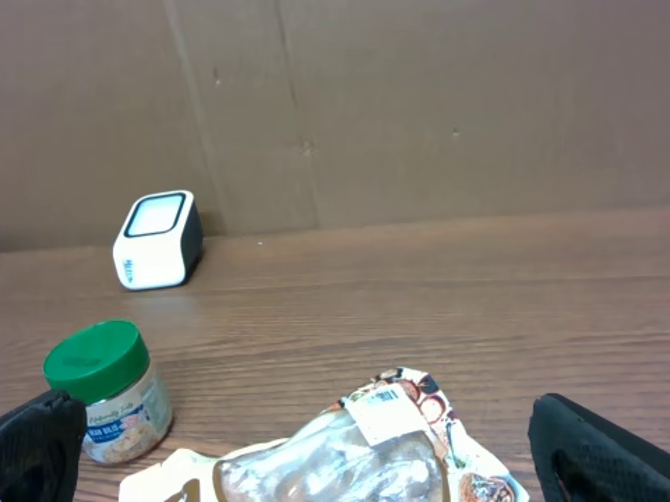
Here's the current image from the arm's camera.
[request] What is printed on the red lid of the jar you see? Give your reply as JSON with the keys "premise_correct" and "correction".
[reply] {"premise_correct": false, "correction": "The jar's lid is green, not red."}
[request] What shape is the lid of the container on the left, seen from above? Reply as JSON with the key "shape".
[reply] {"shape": "round"}
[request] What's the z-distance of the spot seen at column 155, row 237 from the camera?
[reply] Approximately 21.6 in
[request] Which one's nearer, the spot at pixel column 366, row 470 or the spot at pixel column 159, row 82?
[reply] The spot at pixel column 366, row 470
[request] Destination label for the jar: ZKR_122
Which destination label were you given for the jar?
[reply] The destination label for the jar is ZKR_122.
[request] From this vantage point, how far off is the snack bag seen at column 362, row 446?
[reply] Approximately 10.6 in
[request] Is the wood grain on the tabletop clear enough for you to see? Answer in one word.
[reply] Yes
